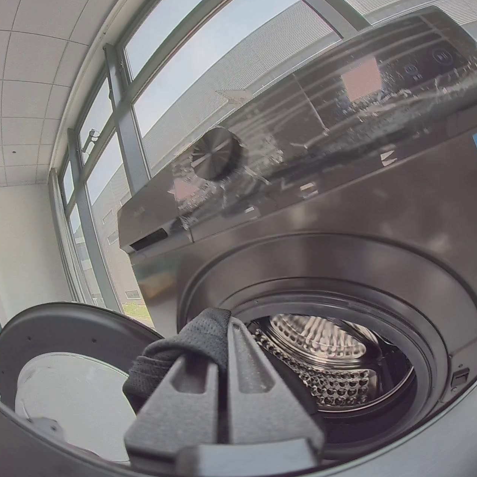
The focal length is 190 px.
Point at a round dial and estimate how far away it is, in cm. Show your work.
Position in the image: (217, 153)
Edge pixels: (195, 174), (237, 136)
Size in the image = sqrt((237 - 195)**2 + (174 - 136)**2) = 57 px
Real size ~ 6.1 cm
Distance = focal length * real size / size in the image = 190 * 6.1 / 57 = 20.3 cm
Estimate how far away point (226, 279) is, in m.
0.238
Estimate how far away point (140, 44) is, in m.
1.323
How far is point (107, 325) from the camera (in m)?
0.259
